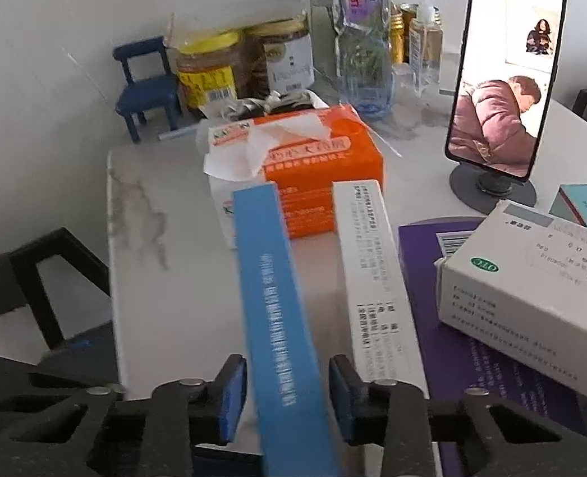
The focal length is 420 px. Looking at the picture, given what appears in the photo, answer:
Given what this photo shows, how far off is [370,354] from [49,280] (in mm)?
600

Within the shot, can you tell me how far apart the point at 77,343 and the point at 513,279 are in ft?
2.283

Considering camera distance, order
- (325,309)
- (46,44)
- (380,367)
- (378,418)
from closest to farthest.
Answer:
1. (378,418)
2. (380,367)
3. (325,309)
4. (46,44)

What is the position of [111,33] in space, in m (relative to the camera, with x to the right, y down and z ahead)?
(-0.225, -0.260, 0.447)

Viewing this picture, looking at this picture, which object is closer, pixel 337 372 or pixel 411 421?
pixel 411 421

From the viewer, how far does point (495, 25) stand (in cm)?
26.2

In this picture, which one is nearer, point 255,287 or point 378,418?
point 378,418

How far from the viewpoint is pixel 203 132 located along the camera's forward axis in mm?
403

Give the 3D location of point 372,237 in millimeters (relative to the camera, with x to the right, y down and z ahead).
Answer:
(37, -1, 196)

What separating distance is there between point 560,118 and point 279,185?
41.2 cm

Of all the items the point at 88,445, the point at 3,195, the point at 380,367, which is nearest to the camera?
the point at 88,445

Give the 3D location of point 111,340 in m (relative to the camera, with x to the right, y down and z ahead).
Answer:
(-0.305, 0.168, 0.642)

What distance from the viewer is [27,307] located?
0.589 meters

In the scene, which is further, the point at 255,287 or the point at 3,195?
the point at 3,195

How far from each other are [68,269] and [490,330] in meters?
0.613

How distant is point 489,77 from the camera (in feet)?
0.931

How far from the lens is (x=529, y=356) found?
137 mm

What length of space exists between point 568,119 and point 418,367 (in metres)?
0.487

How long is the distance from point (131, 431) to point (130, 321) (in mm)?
234

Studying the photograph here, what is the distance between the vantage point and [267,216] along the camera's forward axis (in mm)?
176

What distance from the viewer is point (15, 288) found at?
21.73 inches

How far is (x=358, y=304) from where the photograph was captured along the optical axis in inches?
6.67

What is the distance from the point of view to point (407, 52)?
1.596 feet
